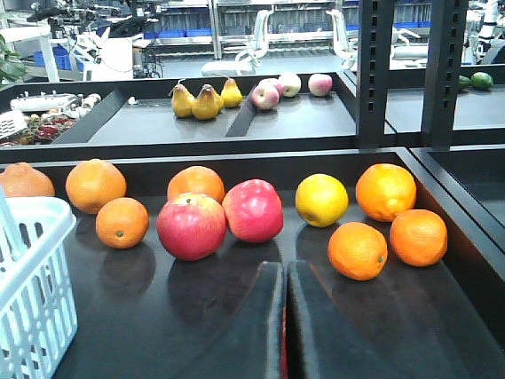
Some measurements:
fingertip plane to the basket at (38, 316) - 0.23 m.
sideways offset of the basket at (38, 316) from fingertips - 0.22 m to the left.
